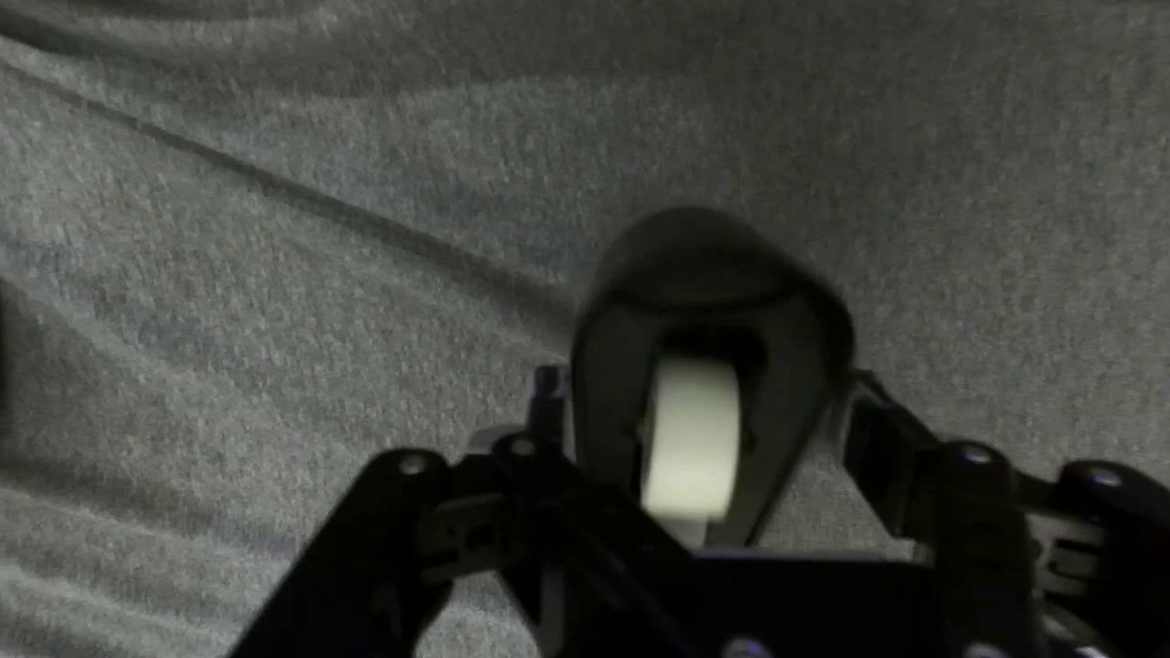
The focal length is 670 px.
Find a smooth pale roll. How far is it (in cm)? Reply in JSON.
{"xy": [692, 409], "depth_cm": 15.6}
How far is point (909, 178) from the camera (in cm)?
21.7
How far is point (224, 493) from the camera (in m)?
0.274
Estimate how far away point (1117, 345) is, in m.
0.234
